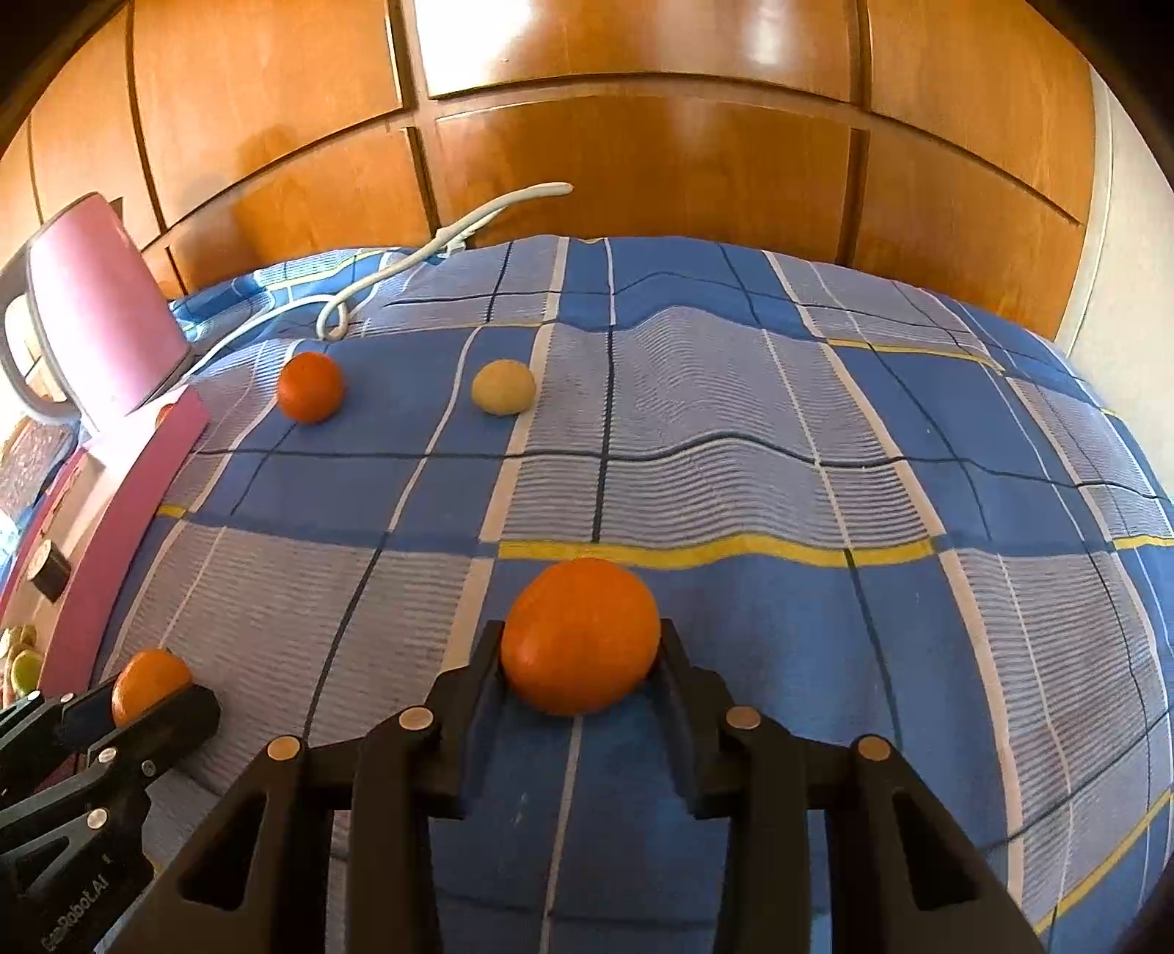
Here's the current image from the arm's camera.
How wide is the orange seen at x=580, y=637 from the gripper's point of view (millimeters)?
38 mm

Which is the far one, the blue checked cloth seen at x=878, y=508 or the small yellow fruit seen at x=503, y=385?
the small yellow fruit

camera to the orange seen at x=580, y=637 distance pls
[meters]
0.093 m

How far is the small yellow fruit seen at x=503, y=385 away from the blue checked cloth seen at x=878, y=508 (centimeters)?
16.6 cm

